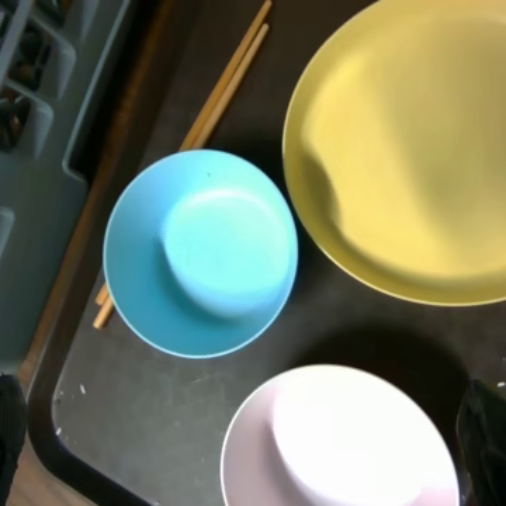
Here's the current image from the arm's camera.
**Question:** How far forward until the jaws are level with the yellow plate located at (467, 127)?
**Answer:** 0.200 meters

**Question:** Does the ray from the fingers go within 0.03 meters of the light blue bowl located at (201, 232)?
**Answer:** no

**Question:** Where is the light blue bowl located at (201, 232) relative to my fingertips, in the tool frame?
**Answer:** 0.025 meters left, then 0.046 meters down, then 0.214 meters forward

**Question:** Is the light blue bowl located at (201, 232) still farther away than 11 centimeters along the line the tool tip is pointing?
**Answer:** yes

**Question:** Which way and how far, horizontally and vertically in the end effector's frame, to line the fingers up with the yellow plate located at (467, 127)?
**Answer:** 0.133 meters right, then 0.027 meters up

